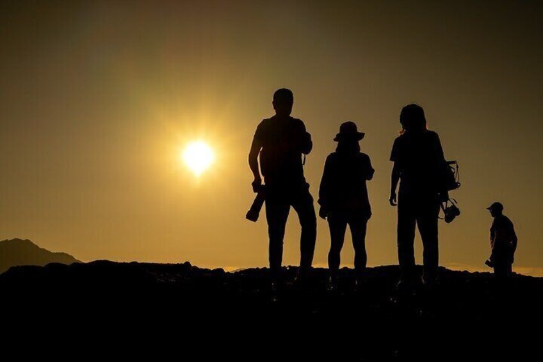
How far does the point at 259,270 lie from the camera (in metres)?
14.6

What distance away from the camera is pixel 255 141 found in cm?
798

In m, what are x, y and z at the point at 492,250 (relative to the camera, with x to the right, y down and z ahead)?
(5.86, 1.83, 13.84)

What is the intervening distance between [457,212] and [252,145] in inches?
132

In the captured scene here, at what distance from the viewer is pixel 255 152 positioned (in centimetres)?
797

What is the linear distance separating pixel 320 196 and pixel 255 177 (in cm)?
162

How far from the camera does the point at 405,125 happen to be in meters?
7.92

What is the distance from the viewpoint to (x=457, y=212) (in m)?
8.17

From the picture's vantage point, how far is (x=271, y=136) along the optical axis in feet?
25.8

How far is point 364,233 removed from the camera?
351 inches

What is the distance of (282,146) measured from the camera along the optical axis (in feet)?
25.6

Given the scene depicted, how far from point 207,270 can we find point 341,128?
4530 millimetres

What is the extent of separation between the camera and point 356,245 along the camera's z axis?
891 cm

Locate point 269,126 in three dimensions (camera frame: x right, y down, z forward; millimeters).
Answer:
(-24, -821, 7883)

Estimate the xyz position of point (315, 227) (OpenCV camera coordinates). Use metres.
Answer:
(0.67, 0.71, 7.95)

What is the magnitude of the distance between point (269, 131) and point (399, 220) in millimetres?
2399

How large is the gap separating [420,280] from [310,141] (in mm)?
3450
